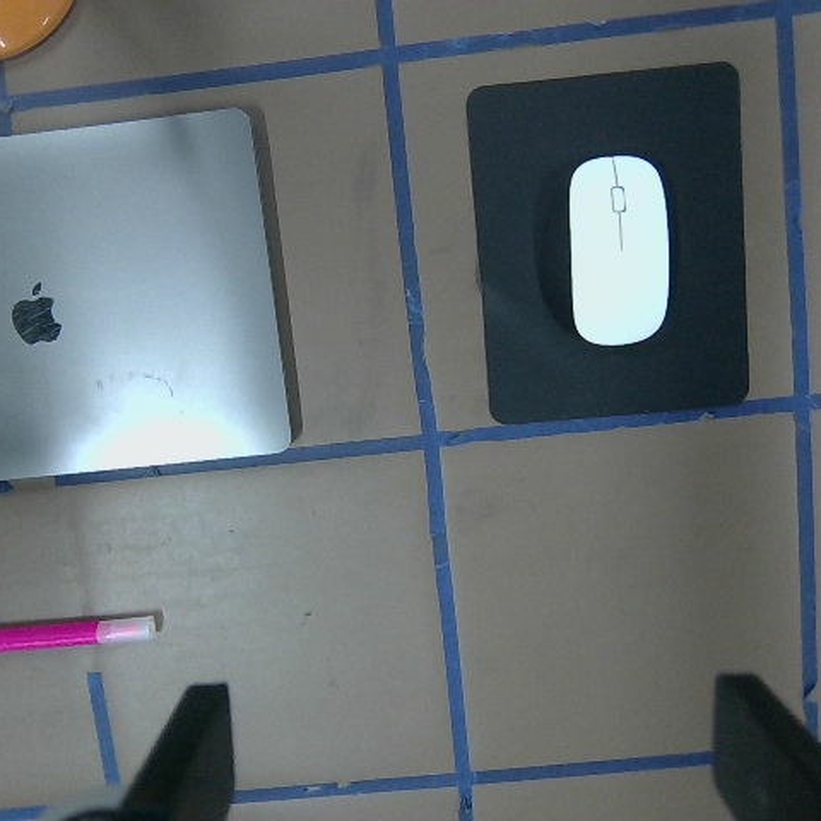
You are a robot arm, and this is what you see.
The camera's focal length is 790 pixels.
In the gripper's camera frame: up or down to point at the mouse near 620,257? Reply in plain English.
=> In this camera frame, the fingers aim at the mouse near 620,257 once they move up.
Need the left-right offset of the mouse near 620,257 wrt the fingertips. Reply in plain English.
=> The horizontal offset in the image from the tool tip to the mouse near 620,257 is 0.113 m right.
Determine the axial distance between the fingertips and the mouse near 620,257. Reply in plain English.
=> The approach depth from the fingertips to the mouse near 620,257 is about 0.325 m.
